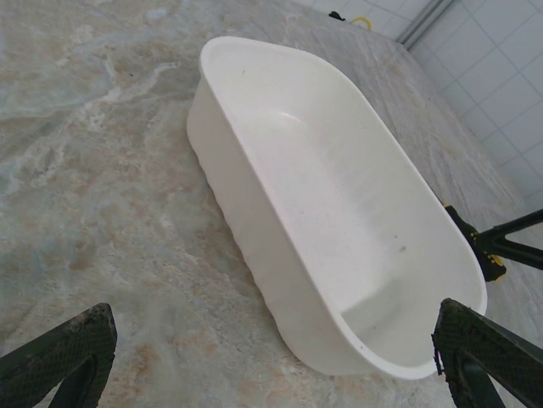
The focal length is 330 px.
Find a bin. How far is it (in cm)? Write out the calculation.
Position in the image: (246, 212)
Opposite edges: (209, 41), (430, 374)
Apparent size = sqrt((430 - 209)^2 + (374 - 41)^2) = 400 px
Physical size: about 23.2 cm
Depth = focal length * physical size / apparent size = 330 * 23.2 / 400 = 19.1 cm
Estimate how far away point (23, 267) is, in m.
0.156
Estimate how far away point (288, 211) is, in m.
0.264
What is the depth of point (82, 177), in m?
0.195
